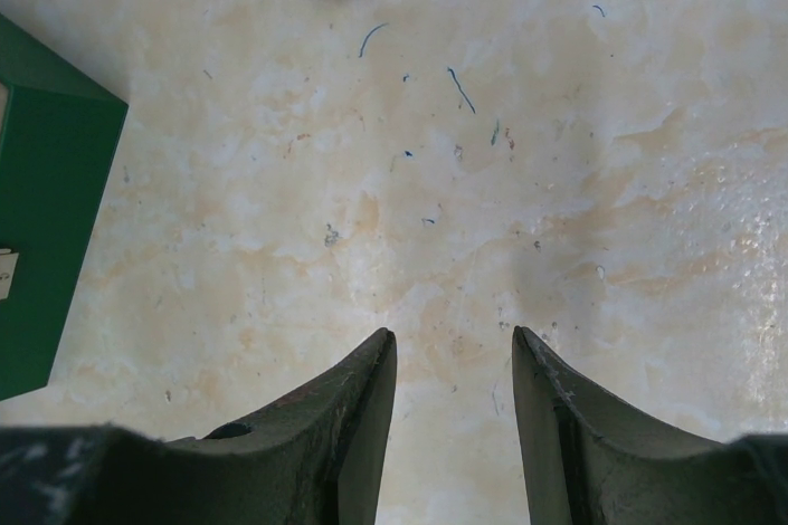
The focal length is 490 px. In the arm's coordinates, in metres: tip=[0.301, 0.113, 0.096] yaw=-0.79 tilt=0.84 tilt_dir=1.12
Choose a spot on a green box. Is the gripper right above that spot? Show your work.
Green box: pixel (63, 120)
Going straight down, the gripper lands at: (518, 301)
Gap right in the image ≈ -0.251 m
Gap up in the image ≈ 0.092 m
Image right, in the arm's axes = (cos(yaw), sin(yaw)) = (cos(-0.79), sin(-0.79)) = (0.704, -0.710)
Image up, in the arm's axes = (-sin(yaw), cos(yaw)) = (0.710, 0.704)
Move = gap right × image right + gap up × image up = -0.251 × (0.704, -0.710) + 0.092 × (0.710, 0.704) = (-0.111, 0.243) m
New position = tip + move = (0.301, 0.113) + (-0.111, 0.243) = (0.190, 0.356) m
Length of the move = √((-0.111)² + 0.243²) = 0.267 m
Lined up (within 0.02 m)? 0.267 ≥ 0.02, so no
